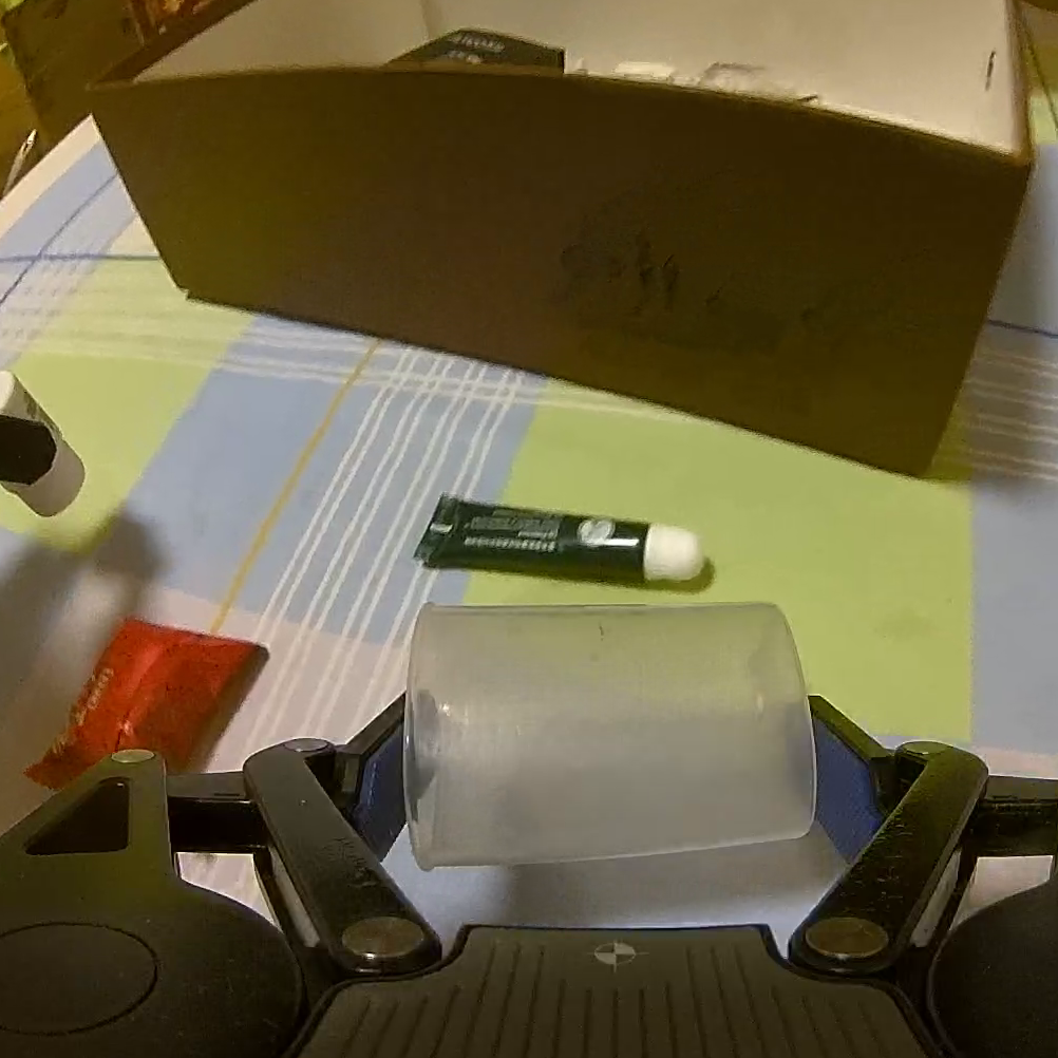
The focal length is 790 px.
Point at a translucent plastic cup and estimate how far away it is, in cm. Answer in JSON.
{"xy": [577, 731], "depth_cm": 12.0}
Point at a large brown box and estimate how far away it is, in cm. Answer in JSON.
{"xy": [788, 268], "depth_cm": 19.8}
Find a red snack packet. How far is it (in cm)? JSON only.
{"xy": [161, 683], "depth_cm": 19.7}
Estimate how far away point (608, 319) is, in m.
0.241
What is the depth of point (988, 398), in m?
0.260
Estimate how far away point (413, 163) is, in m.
0.214
